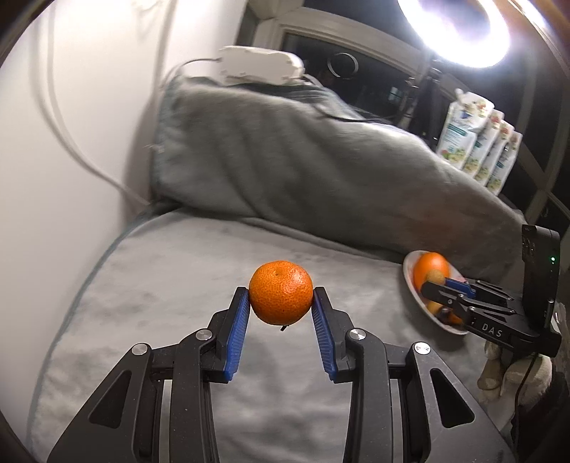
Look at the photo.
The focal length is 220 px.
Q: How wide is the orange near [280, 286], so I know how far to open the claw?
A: Just about 3.3 cm.
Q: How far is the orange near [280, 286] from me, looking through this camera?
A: Close to 10.6 cm.
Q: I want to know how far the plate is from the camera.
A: Somewhere near 32.8 cm.
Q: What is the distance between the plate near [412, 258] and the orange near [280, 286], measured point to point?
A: Close to 31.8 cm.
